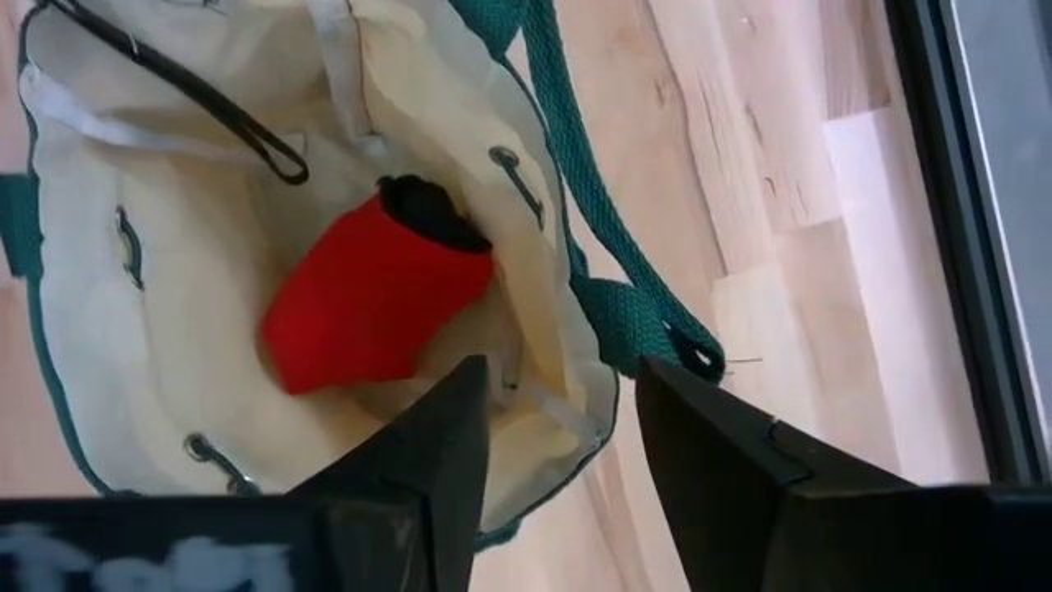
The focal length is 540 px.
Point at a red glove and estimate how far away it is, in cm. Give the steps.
Location: (396, 268)
Edge pixels: (291, 393), (453, 207)
Apparent span = sqrt((453 - 291)^2 + (393 - 207)^2) = 247 px
Actual span: about 10.5 cm
Distance from the camera = focal length * actual span / apparent span = 540 * 10.5 / 247 = 23.0 cm
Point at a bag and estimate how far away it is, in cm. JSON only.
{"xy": [227, 112], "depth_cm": 18.8}
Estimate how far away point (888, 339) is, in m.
0.307
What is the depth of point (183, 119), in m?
0.184
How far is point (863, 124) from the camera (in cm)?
30.1
